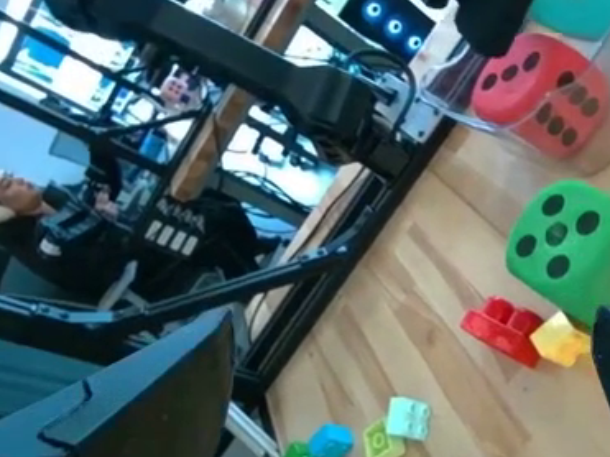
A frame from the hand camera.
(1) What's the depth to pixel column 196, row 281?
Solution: Approx. 2.047 metres
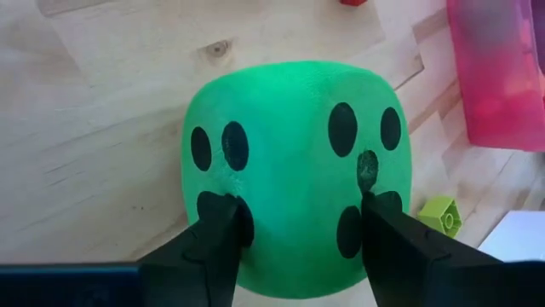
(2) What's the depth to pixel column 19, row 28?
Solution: Approx. 0.105 metres
